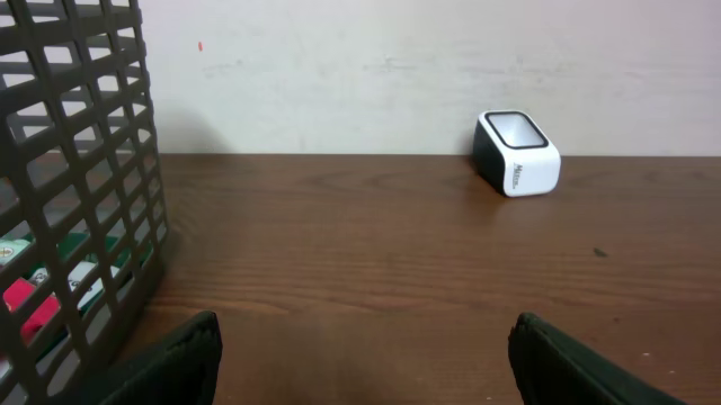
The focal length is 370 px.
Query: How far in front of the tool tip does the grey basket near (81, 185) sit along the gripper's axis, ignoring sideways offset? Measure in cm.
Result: 12.5 cm
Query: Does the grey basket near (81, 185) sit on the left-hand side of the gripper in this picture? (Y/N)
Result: Y
